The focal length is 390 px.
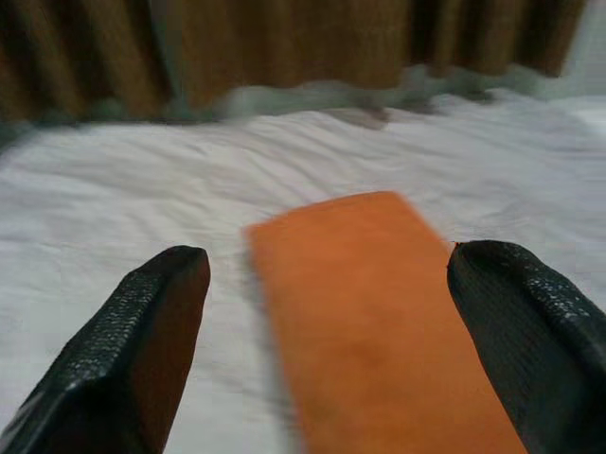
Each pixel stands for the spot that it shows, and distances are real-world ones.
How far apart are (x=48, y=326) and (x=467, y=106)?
3.015ft

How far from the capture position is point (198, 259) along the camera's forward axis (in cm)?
9.5

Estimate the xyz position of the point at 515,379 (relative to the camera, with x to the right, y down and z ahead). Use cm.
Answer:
(4.0, 2.9, 7.4)

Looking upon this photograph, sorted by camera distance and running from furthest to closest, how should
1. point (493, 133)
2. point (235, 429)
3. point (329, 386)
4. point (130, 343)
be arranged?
point (493, 133), point (235, 429), point (329, 386), point (130, 343)

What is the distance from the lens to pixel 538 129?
2.659 feet

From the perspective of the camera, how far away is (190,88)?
0.807 metres

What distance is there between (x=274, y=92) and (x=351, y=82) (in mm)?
191

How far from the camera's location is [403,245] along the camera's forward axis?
38.8cm

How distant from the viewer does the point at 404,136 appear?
82.6 cm

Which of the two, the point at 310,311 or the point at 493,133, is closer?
the point at 310,311

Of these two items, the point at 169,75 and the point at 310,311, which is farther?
the point at 169,75

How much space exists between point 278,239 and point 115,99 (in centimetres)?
64.7

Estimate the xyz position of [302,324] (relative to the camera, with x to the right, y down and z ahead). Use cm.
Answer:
(-0.4, 8.4, 33.3)

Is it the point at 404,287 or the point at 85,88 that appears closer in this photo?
the point at 404,287

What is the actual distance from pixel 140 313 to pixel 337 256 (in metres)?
0.320

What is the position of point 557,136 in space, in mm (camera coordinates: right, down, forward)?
(516, -188, 786)

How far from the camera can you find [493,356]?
0.082 m

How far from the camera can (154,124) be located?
0.861 meters

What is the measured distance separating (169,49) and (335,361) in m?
0.756

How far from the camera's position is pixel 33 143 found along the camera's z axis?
84.4cm

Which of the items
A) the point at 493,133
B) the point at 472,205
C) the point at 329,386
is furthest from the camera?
the point at 493,133

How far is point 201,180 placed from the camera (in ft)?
2.282

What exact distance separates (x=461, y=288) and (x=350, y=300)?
9.33 inches
